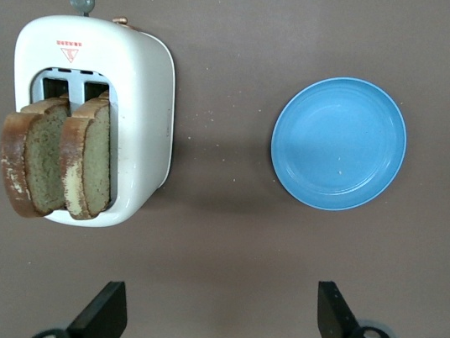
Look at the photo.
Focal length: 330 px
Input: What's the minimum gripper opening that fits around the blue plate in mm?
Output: 199
